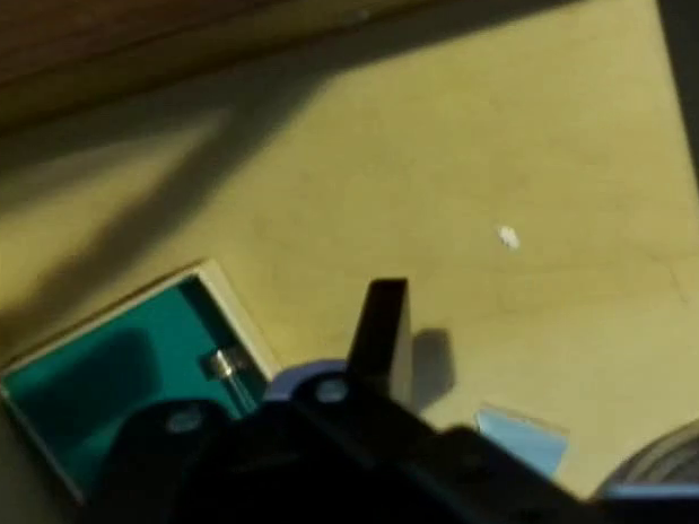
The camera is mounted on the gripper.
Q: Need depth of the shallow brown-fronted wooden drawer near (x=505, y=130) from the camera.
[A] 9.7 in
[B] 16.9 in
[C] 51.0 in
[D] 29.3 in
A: [A]
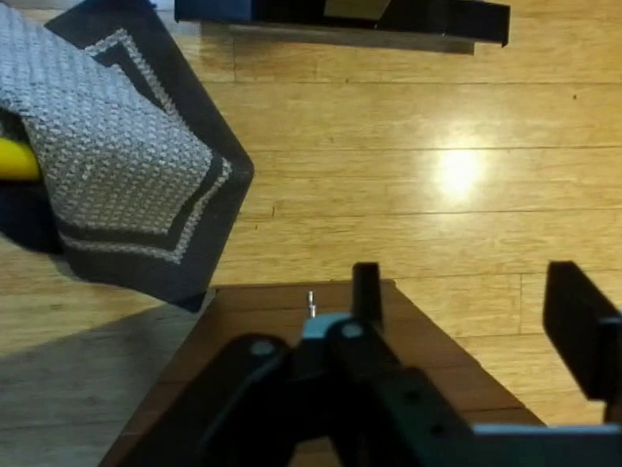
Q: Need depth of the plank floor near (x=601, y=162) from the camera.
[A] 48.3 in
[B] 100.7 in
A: [A]
